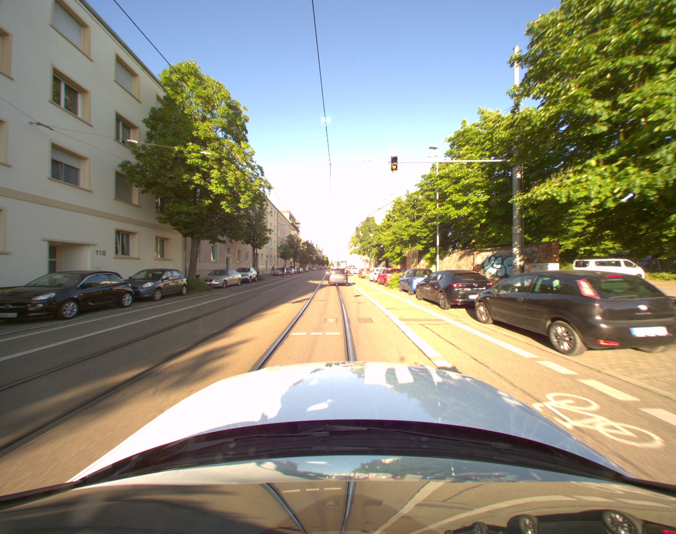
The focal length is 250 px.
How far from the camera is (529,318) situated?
566 centimetres

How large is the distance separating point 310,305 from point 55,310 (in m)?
7.60

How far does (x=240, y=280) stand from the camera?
894 inches

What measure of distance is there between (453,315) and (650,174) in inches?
209

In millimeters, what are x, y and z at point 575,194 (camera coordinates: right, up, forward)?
(5260, 1593, 5719)

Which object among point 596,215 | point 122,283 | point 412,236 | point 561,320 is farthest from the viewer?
point 412,236

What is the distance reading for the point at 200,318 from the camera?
24.9ft

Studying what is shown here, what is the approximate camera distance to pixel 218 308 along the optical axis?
9.69m

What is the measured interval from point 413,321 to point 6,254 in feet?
47.3

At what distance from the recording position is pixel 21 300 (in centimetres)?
713

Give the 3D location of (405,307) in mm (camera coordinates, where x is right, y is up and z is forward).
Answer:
(2416, -1582, 9736)

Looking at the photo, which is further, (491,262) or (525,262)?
(491,262)

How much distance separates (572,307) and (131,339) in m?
8.68

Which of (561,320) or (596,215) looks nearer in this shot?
(561,320)

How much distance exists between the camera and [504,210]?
1243 centimetres

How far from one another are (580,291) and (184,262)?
22.8 metres

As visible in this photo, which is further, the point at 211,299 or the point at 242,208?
the point at 242,208

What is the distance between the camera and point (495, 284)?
6.63 metres

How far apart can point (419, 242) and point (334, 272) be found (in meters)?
7.68

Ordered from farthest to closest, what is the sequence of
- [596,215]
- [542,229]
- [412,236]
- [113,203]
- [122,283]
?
[412,236], [113,203], [542,229], [122,283], [596,215]

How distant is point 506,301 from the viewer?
6.06 m

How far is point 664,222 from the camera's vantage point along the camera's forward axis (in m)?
6.57

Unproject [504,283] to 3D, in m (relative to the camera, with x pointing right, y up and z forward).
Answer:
(4.04, -0.45, 6.31)
